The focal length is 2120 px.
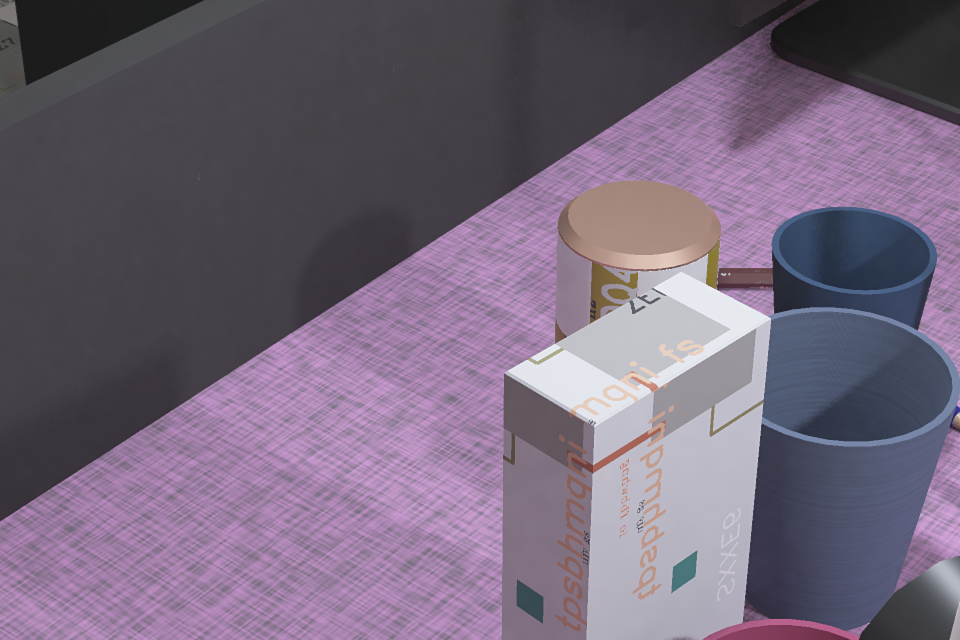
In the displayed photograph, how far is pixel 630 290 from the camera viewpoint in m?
0.836

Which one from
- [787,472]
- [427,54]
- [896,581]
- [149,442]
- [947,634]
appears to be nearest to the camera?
[947,634]

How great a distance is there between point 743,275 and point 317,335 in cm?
20.9

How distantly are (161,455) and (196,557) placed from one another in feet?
0.235

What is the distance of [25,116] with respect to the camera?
32.11 inches

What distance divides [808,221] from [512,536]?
261mm

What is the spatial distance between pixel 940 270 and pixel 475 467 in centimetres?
27.8

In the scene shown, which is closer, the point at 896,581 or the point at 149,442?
the point at 896,581

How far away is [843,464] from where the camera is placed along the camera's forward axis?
76.8cm

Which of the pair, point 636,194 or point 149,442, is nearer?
point 636,194

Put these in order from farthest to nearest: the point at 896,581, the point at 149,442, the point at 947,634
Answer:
the point at 149,442
the point at 896,581
the point at 947,634

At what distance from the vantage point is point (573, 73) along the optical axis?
1.117 m

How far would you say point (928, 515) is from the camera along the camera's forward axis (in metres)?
0.890

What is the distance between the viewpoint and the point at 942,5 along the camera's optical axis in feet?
4.168

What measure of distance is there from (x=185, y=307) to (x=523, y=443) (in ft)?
0.952

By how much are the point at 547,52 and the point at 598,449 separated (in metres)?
0.465

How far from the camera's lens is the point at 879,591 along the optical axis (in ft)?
2.701

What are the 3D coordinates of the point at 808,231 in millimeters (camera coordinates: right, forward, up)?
(141, 907, 38)

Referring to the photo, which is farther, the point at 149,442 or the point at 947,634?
the point at 149,442

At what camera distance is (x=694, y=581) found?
73.9cm

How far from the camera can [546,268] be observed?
3.437 ft

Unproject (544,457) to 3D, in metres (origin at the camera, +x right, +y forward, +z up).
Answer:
(0.021, 0.678, -0.044)

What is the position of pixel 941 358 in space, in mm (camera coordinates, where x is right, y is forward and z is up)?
(176, 808, -15)
